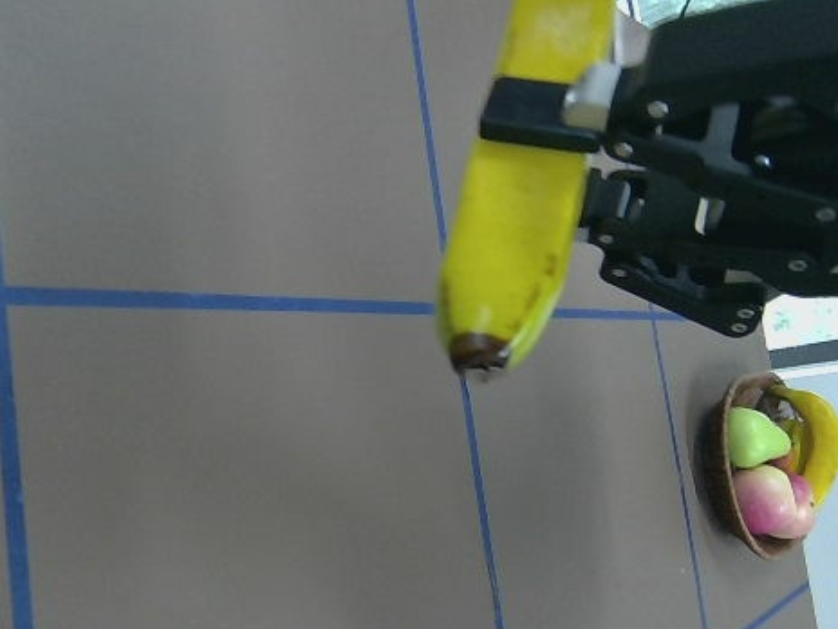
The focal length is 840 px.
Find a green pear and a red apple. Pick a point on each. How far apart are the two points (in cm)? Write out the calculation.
Green pear: at (757, 441), depth ≈ 97.0 cm
Red apple: at (764, 496), depth ≈ 96.5 cm
Gap in the image plane ≈ 6.2 cm
Depth gap = 97.0 - 96.5 = 0.5 cm
Total distance = √(gap in the image plane² + depth gap²) = √(6.2² + 0.5²) = 6.2 cm
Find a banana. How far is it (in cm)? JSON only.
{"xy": [521, 201], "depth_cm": 26.8}
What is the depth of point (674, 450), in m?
0.962
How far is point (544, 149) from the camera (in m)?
0.267
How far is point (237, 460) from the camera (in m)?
0.514
